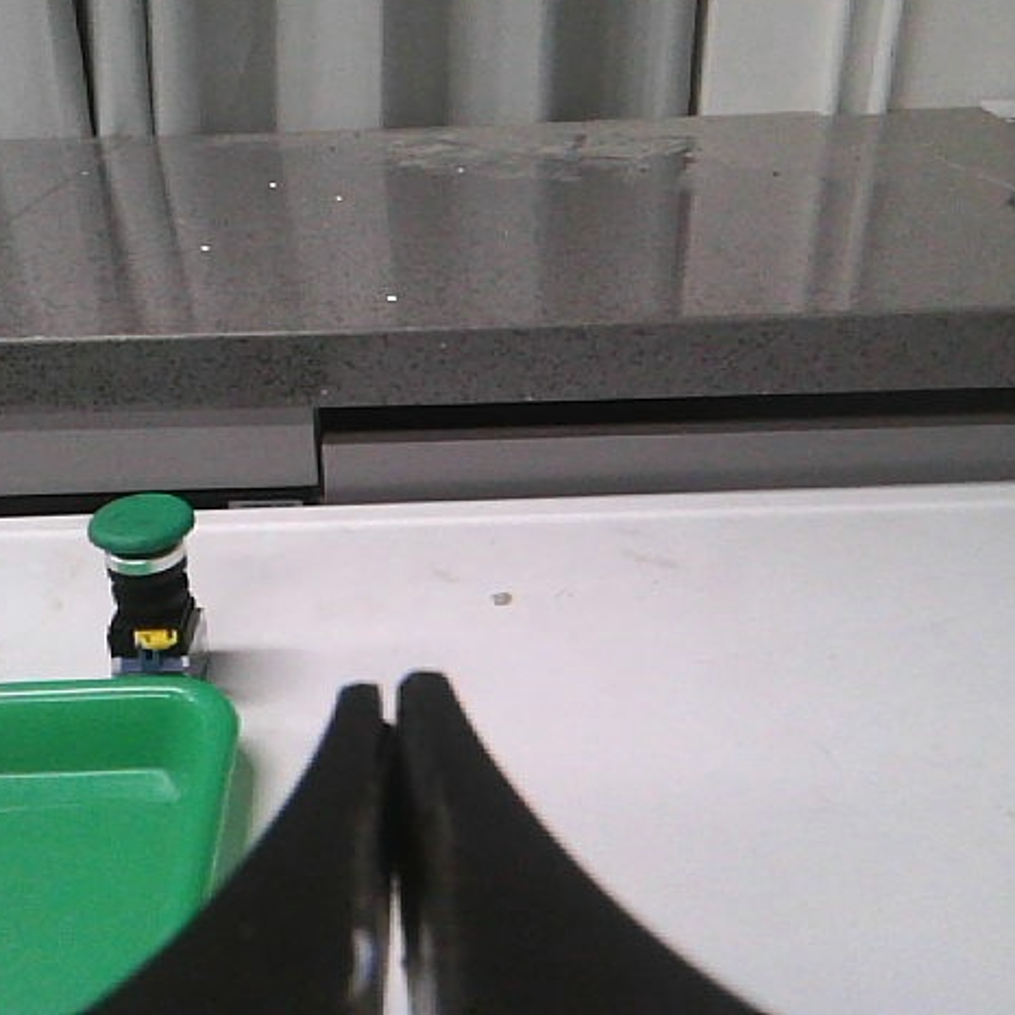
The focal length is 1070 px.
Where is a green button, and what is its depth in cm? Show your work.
Location: (136, 526)
Endpoints: (88, 526), (192, 526)
Apparent size = 192 - 88 = 104 px
True size: about 3.8 cm
Distance from the camera = focal length * true size / apparent size = 1070 * 3.8 / 104 = 39.1 cm
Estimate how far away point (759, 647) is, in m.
0.441
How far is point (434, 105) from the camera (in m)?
1.116
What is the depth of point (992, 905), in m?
0.324
